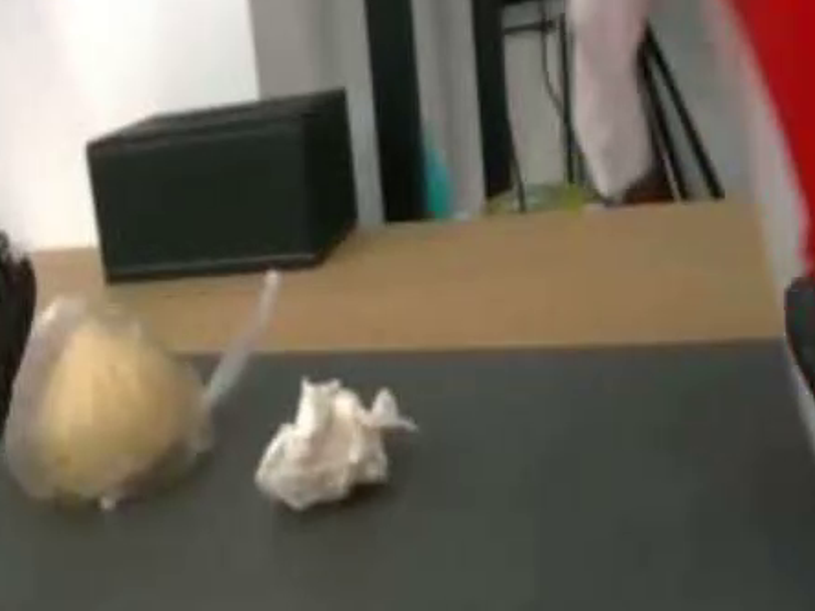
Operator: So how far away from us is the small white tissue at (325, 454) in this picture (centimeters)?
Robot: 38.7 cm
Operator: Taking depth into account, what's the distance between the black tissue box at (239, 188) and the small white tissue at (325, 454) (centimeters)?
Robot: 35.3 cm
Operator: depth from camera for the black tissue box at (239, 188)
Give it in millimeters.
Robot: 713 mm
